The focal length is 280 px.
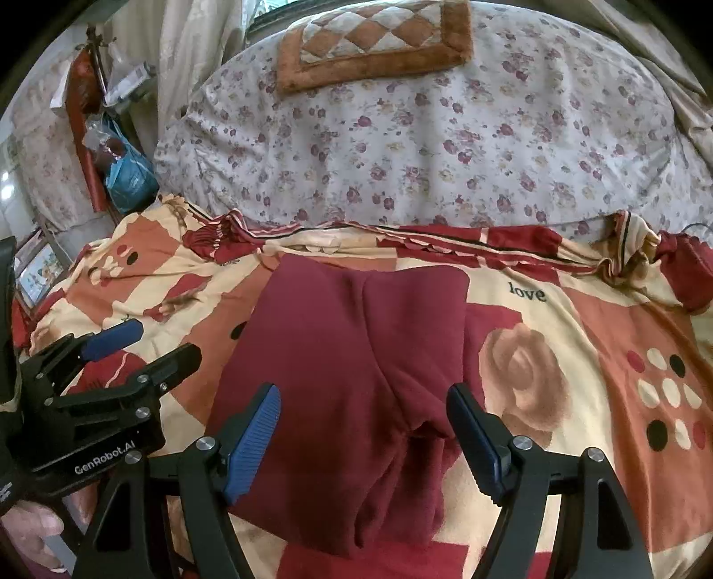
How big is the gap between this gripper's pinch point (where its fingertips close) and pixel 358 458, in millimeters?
45

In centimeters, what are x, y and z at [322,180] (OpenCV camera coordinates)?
(-6.8, -25.0, 46.1)

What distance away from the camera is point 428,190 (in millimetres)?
405

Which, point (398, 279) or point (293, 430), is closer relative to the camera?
point (293, 430)

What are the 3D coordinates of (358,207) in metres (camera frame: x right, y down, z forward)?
(0.000, -0.188, 0.455)

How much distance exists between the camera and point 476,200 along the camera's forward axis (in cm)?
38.3

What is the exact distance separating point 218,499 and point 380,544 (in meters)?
0.13

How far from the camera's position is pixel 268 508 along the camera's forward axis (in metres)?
0.12

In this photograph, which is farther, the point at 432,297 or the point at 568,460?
the point at 432,297

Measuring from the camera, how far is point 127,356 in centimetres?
31.4

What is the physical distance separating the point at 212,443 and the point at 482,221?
0.44 metres

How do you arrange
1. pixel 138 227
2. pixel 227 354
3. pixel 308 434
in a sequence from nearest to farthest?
pixel 308 434, pixel 227 354, pixel 138 227

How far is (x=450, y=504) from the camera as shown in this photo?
148 mm

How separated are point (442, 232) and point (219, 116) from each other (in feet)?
2.02

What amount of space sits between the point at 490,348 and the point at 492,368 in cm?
2.3

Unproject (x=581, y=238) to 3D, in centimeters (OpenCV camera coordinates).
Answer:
(37.0, -12.8, 33.1)

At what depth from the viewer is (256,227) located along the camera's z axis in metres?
0.54

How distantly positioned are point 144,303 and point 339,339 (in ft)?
1.44

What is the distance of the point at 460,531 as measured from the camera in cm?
13.4

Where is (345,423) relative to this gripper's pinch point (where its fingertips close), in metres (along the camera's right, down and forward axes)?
(-0.010, 0.029, 0.029)

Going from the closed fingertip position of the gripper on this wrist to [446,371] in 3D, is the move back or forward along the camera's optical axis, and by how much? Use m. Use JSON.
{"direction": "forward", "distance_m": 0.041}

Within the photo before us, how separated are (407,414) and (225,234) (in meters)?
0.56

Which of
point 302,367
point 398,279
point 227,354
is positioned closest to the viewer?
point 302,367

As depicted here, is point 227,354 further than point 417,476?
Yes

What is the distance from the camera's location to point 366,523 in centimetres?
12.5

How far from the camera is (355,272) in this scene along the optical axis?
0.28 metres

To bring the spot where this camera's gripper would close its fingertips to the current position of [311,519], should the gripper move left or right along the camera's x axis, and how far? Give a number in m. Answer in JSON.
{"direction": "left", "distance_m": 0.027}
